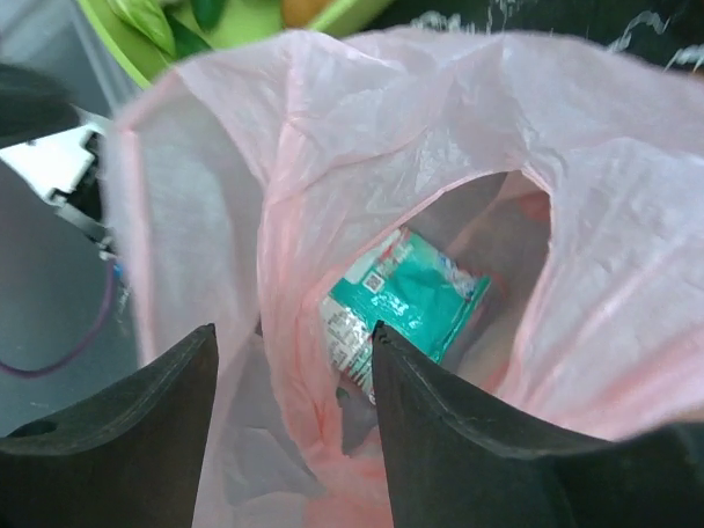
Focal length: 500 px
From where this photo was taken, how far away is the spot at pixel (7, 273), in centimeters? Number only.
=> 51.4
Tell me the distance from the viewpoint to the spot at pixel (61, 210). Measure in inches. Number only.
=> 12.6
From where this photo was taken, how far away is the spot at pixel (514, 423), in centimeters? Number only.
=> 8.0
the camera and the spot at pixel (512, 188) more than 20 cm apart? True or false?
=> true
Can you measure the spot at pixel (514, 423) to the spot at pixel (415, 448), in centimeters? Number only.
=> 2.3
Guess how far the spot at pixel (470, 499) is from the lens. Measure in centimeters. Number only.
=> 6.6
